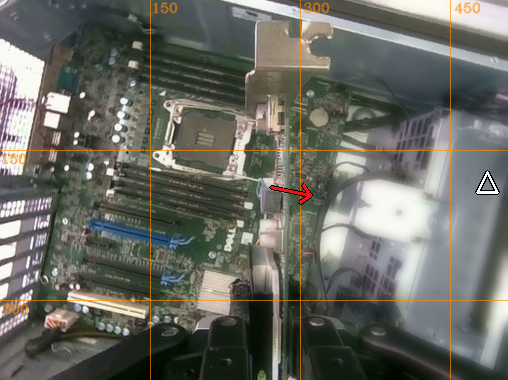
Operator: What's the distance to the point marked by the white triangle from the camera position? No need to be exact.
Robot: ~30 cm
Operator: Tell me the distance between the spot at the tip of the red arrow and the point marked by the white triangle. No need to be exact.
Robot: ~16 cm
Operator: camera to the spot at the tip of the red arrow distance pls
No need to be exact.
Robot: ~38 cm
